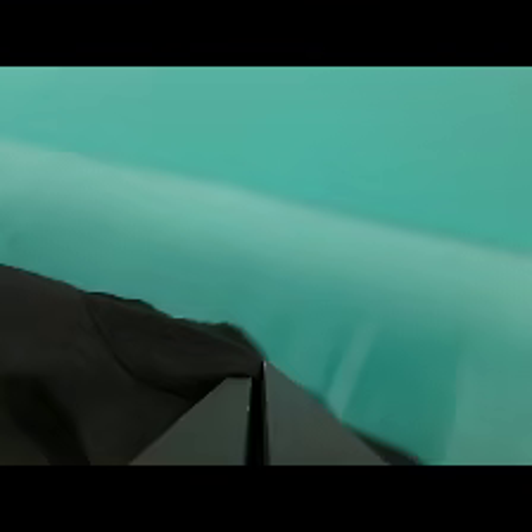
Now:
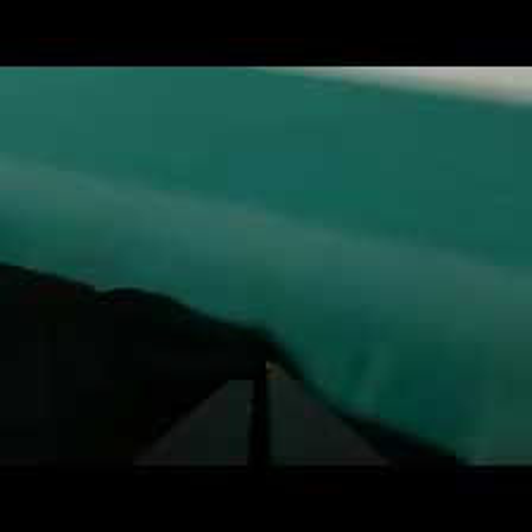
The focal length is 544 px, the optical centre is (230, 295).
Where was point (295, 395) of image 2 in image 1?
on the gripper
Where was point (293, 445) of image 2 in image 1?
on the gripper
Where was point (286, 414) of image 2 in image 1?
on the gripper
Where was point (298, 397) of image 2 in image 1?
on the gripper
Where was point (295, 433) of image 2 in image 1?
on the gripper
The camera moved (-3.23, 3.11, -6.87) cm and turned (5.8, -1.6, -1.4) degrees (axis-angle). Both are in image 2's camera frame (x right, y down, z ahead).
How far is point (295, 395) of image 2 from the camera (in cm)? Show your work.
Match in image 1: it moves with the camera, so can't triangulate
Estimated depth ≈ 13.9 cm
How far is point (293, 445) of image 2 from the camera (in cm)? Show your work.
Match in image 1: it moves with the camera, so can't triangulate
Estimated depth ≈ 11.2 cm
